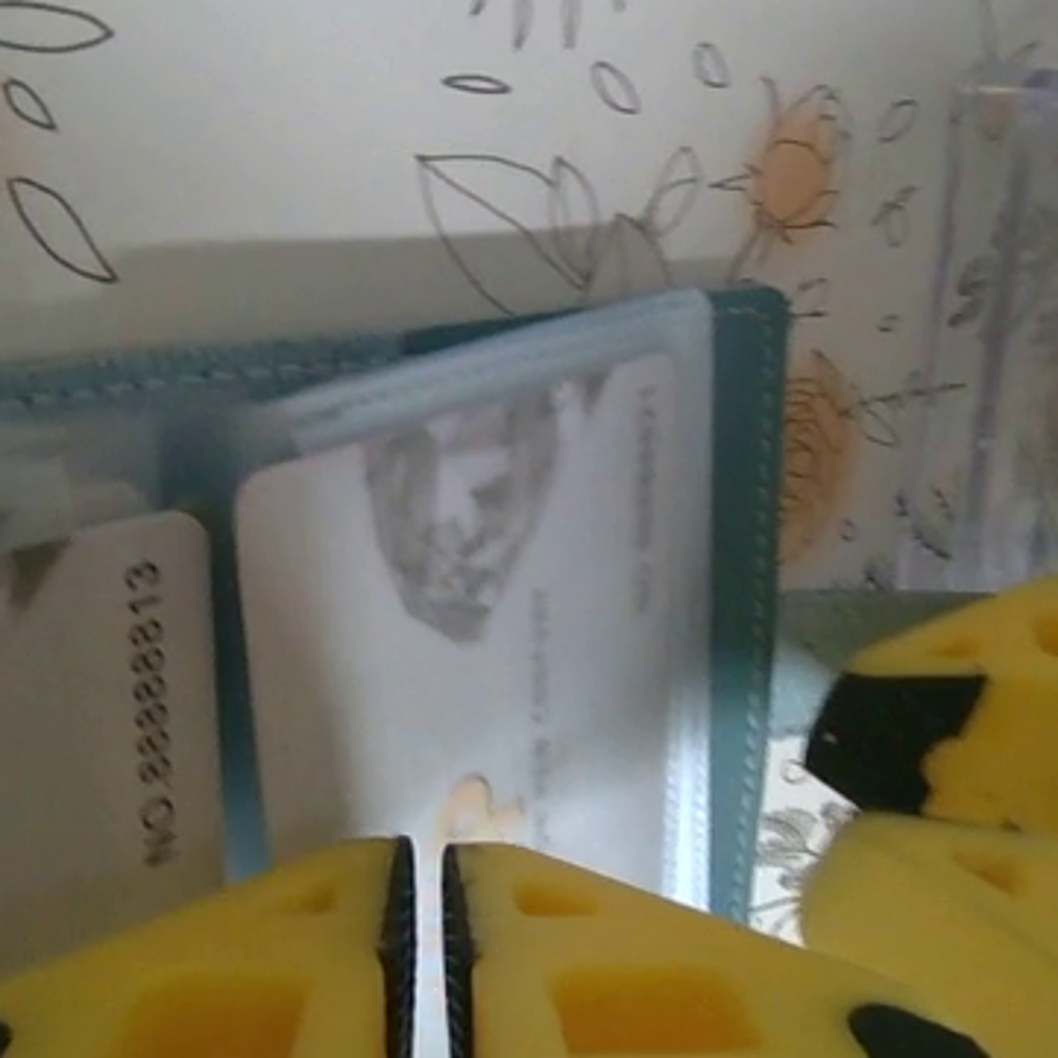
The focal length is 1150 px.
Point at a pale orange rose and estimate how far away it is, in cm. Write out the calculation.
Position in the image: (819, 414)
Endpoints: (816, 542), (826, 358)
Size in pixels = √((826 - 816)² + (542 - 358)²) = 184 px
Actual size ≈ 2.6 cm
Distance = focal length · actual size / size in pixels = 1150 · 2.6 / 184 = 16.2 cm
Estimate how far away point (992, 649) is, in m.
0.13
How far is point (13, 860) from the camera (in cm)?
8.2
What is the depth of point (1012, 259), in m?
0.18
